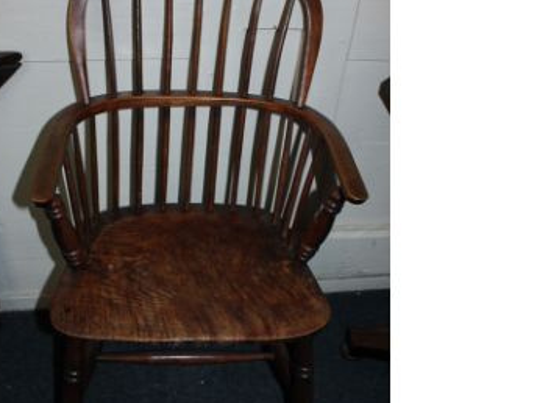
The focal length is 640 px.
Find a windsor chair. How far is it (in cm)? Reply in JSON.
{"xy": [188, 175], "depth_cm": 123.8}
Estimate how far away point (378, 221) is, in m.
1.595
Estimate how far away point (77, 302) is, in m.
1.034
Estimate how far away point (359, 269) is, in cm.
165.8
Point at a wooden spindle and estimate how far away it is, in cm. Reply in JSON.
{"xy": [192, 89], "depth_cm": 117.7}
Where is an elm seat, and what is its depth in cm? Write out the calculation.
Pixel: (189, 283)
Edge pixels: (58, 286), (314, 283)
Span in pixels = sqrt((314 - 58)^2 + (286 - 283)^2) = 256 px
Physical span: about 43.4 cm
Depth = focal length * physical span / span in pixels = 640 * 43.4 / 256 = 108.5 cm
